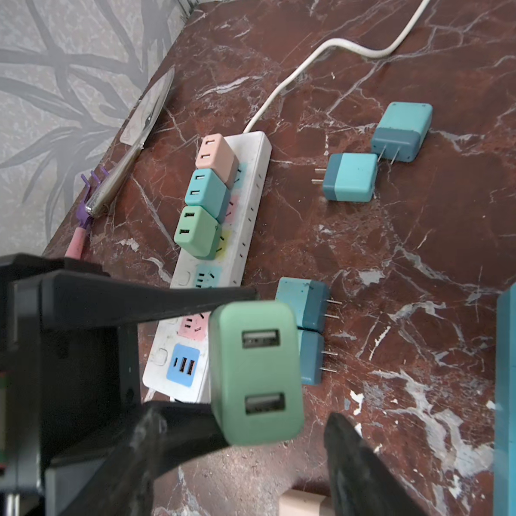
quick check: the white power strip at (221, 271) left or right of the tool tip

Left.

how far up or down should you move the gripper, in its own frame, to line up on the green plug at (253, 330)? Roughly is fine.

3 cm up.

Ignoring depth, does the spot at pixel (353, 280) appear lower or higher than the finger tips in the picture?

Higher.

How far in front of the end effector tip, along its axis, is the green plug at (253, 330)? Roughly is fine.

1 cm.

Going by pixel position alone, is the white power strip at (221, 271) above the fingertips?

Yes.

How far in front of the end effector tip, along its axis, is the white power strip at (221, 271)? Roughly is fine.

22 cm.

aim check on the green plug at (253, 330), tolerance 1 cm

No.

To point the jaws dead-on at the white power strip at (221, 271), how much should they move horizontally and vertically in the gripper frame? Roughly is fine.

2 cm left, then 6 cm down.

